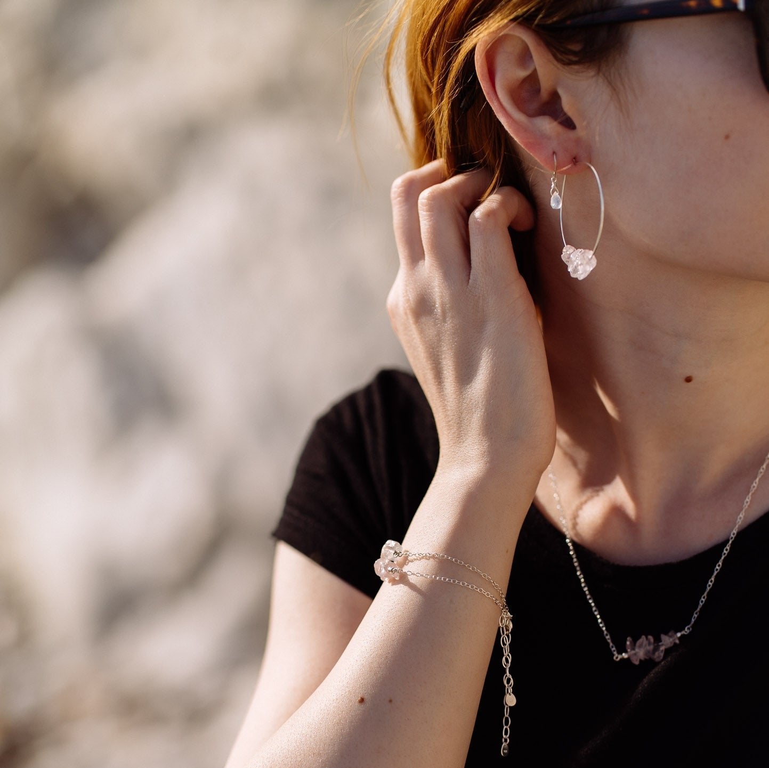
### So how long's the silver hoop earring @ (x=569, y=253)?
0.057 m

### Find the distance between the silver hoop earring @ (x=569, y=253) and the camera.
0.558 m

